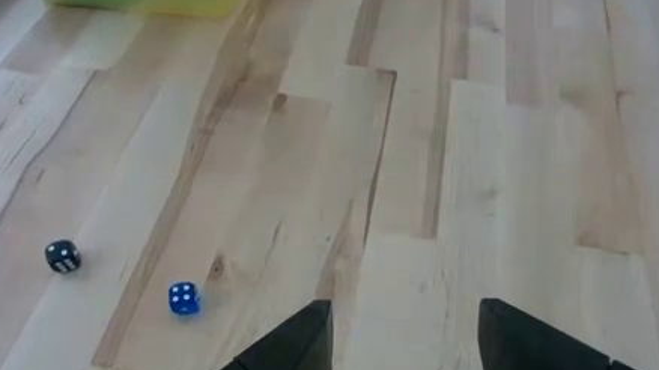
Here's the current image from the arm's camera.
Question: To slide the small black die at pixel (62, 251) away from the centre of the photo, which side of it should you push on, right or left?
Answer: right

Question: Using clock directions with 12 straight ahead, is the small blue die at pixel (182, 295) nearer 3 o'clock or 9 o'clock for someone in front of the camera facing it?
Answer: 3 o'clock

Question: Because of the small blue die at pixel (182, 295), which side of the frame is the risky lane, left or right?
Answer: left

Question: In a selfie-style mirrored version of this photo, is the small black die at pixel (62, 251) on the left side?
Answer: no

